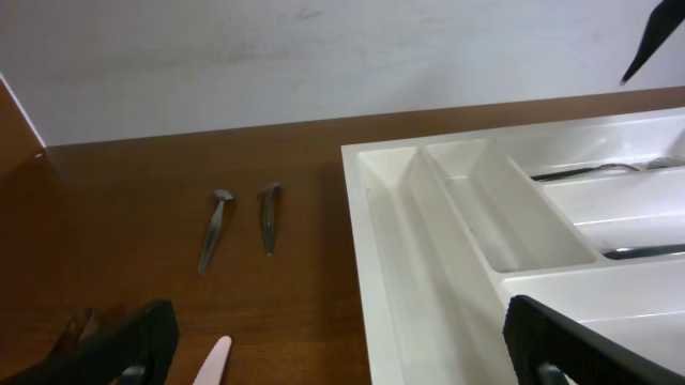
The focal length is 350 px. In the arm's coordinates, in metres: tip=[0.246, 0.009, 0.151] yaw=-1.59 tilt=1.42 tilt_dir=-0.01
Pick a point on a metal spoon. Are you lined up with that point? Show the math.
Metal spoon: at (222, 194)
Spot straight below the gripper: below the picture
Error right in the picture ≈ -0.167 m
Error up in the picture ≈ 0.301 m
Picture right, in the arm's axes = (cos(yaw), sin(yaw)) = (cos(-1.59), sin(-1.59)) = (-0.019, -1.000)
Picture up, in the arm's axes = (-sin(yaw), cos(yaw)) = (1.000, -0.019)
Move = error right * picture right + error up * picture up = -0.167 * (-0.019, -1.000) + 0.301 * (1.000, -0.019) = (0.304, 0.161) m
Goal = tip + move = (0.246, 0.009) + (0.304, 0.161) = (0.550, 0.170) m
Distance to move = sqrt(0.304^2 + 0.161^2) = 0.344 m
Lined up (within 0.02 m)? 0.344 >= 0.02, so no
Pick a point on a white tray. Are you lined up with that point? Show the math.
White tray: at (441, 276)
Spot straight below the gripper: below the picture
Error right in the picture ≈ 0.076 m
Error up in the picture ≈ 0.159 m
Picture right, in the arm's axes = (cos(yaw), sin(yaw)) = (cos(-1.59), sin(-1.59)) = (-0.019, -1.000)
Picture up, in the arm's axes = (-sin(yaw), cos(yaw)) = (1.000, -0.019)
Move = error right * picture right + error up * picture up = 0.076 * (-0.019, -1.000) + 0.159 * (1.000, -0.019) = (0.158, -0.079) m
Goal = tip + move = (0.246, 0.009) + (0.158, -0.079) = (0.404, -0.070) m
Distance to move = sqrt(0.158^2 + (-0.079)^2) = 0.177 m
Lined up (within 0.02 m)? 0.177 >= 0.02, so no
